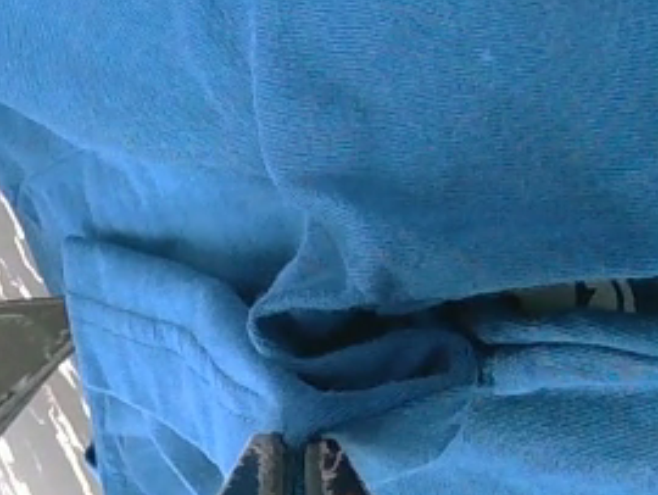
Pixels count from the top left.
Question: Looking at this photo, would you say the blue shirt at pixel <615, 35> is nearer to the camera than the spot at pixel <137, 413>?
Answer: yes

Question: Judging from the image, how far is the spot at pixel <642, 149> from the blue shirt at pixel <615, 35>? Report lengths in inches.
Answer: Estimated: 0.6 inches.

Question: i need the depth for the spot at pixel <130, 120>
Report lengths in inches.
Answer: About 8.5 inches from the camera.

